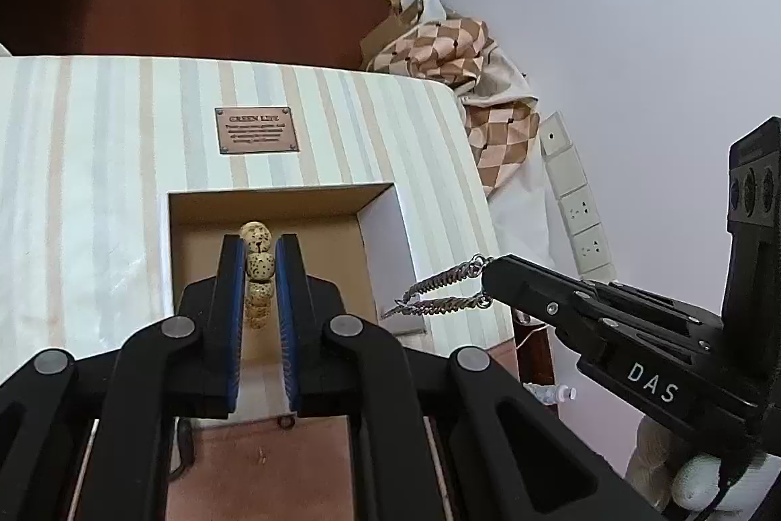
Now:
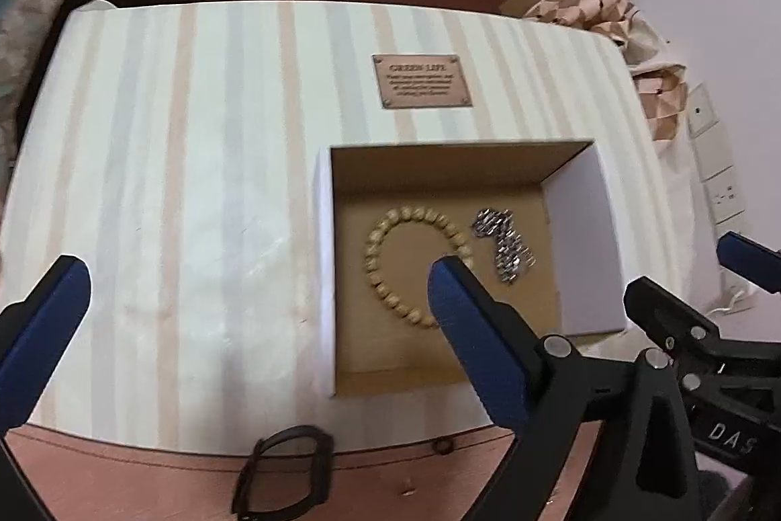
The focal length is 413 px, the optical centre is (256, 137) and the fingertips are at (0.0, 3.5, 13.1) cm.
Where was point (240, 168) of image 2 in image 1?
[105, 202]
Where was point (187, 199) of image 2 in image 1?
[64, 228]
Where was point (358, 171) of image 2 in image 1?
[194, 209]
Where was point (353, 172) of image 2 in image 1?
[190, 210]
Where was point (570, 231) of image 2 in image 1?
[379, 253]
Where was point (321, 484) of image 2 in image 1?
[187, 453]
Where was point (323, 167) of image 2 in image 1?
[162, 209]
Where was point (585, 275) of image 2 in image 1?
[393, 288]
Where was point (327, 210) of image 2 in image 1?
[165, 242]
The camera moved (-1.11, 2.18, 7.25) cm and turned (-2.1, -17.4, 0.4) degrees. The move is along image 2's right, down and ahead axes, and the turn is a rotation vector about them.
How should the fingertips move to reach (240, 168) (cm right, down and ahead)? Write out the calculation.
In image 1: (105, 202)
Lens distortion: too large to triangulate
Depth by eye ~ 27.6 cm
Right of the camera = (x - centre x) * depth / focal length = (240 - 256) * 27.6 / 413 = -1.1 cm
Down from the camera = (y - centre y) * depth / focal length = (168 - 137) * 27.6 / 413 = 2.1 cm
From the fingertips = (right, down, depth) - fingertips = (-1.1, 2.1, 27.6) - (0.0, 3.5, 13.1) = (-1.1, -1.4, 14.5) cm
Between the fingers? no
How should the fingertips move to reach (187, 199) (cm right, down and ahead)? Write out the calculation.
In image 1: (64, 228)
Lens distortion: too large to triangulate
Depth by eye ~ 26.9 cm
Right of the camera = (x - centre x) * depth / focal length = (187 - 256) * 26.9 / 413 = -4.5 cm
Down from the camera = (y - centre y) * depth / focal length = (199 - 137) * 26.9 / 413 = 4.0 cm
From the fingertips = (right, down, depth) - fingertips = (-4.5, 4.0, 26.9) - (0.0, 3.5, 13.1) = (-4.5, 0.5, 13.8) cm
Between the fingers? no
